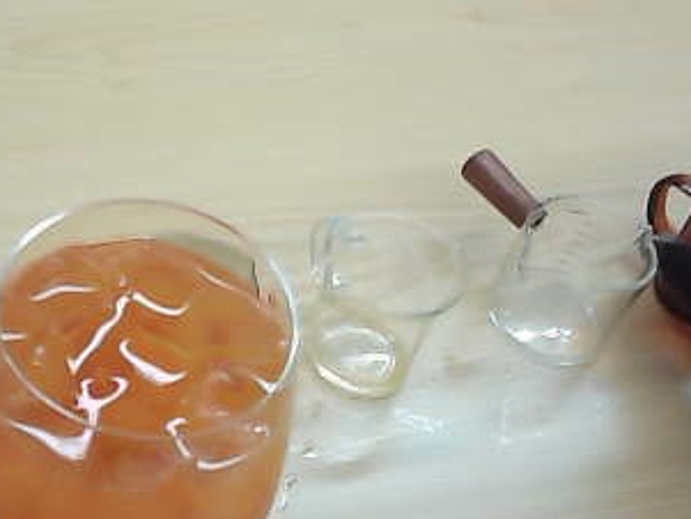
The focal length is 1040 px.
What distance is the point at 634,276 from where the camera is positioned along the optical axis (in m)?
0.563

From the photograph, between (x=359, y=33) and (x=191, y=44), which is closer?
(x=191, y=44)

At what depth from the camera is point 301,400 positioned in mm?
457

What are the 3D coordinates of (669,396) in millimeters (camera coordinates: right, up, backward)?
(150, -64, -513)

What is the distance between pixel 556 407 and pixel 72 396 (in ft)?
1.057

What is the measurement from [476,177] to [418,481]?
16.1cm

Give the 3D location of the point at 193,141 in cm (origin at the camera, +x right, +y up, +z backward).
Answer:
(-8.1, 6.4, -55.4)

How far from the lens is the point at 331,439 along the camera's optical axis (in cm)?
44.8

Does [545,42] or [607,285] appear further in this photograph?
[545,42]

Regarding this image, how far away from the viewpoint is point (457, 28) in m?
0.690

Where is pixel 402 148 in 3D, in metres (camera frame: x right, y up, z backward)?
(0.032, 0.063, -0.594)

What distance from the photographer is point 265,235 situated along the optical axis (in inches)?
20.45

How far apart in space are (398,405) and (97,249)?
0.253 m

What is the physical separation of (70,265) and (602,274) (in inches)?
14.90

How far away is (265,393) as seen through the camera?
8.75 inches

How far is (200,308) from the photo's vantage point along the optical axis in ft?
0.772

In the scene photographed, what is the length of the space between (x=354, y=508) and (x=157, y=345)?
223mm

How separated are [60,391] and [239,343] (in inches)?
1.65

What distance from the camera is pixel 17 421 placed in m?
0.206

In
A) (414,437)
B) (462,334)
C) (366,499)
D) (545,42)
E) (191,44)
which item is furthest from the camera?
(545,42)

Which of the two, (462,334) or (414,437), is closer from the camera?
(414,437)

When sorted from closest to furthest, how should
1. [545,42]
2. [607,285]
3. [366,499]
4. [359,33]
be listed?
[366,499]
[607,285]
[359,33]
[545,42]

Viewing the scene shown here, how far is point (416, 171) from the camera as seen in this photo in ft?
1.911
